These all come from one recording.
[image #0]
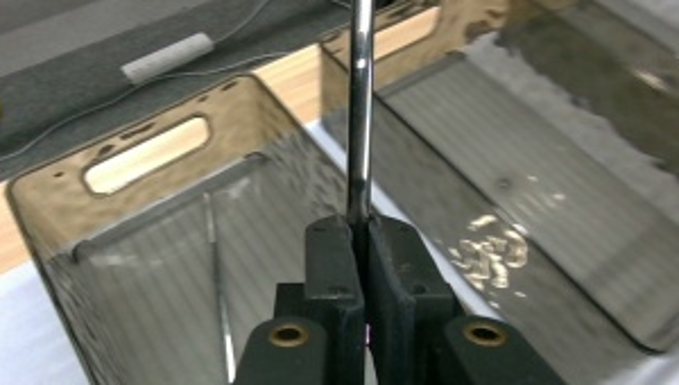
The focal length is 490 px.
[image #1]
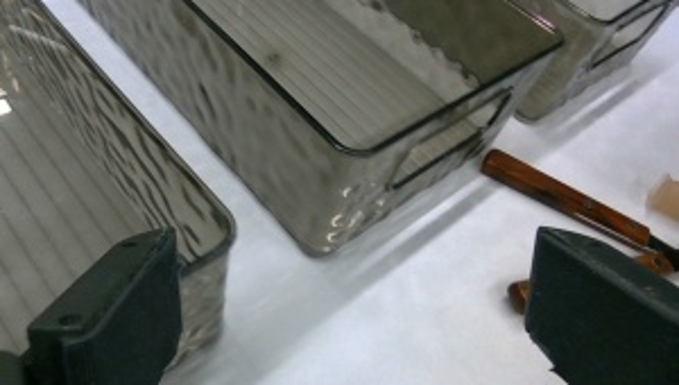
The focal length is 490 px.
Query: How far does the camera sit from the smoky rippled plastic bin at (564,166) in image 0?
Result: 370 millimetres
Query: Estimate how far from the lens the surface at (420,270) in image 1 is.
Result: 243 millimetres
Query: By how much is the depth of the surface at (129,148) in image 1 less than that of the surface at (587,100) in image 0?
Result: 172 millimetres
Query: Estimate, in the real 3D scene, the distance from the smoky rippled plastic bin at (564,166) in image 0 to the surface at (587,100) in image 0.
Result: 48 millimetres
